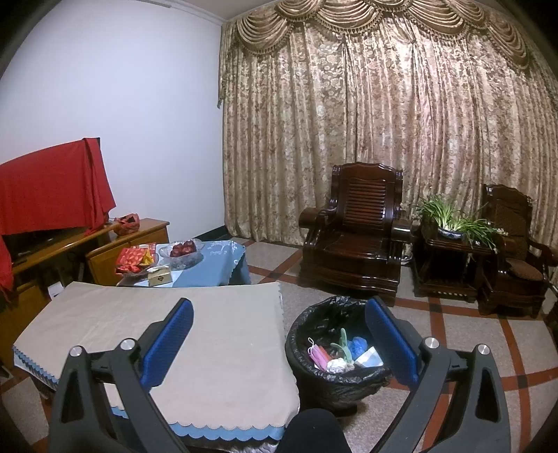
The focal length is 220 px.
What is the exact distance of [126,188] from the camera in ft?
5.371

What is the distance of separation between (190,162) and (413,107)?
8.256 feet

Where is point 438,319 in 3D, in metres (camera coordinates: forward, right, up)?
(1.123, 1.123, -0.575)

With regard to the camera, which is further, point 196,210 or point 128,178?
point 196,210

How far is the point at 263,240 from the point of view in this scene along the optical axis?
2.796 metres

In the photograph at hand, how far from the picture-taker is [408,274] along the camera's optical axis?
5.756ft

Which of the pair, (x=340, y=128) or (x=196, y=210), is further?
(x=196, y=210)

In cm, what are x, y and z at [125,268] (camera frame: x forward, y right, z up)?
(84.9, -75.9, -15.0)

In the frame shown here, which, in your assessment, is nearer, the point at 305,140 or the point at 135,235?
the point at 135,235

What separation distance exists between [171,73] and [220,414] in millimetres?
2864

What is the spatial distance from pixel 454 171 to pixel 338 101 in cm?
135.0

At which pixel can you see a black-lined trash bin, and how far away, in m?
(337, 380), 0.404 m

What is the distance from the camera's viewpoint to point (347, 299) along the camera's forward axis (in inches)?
26.69

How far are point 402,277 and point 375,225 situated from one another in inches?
21.42

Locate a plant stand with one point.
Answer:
(450, 254)

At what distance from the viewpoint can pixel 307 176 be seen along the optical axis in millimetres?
2312

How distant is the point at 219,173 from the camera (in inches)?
108.47

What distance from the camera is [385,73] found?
147.7 cm

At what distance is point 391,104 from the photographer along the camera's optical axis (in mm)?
1591
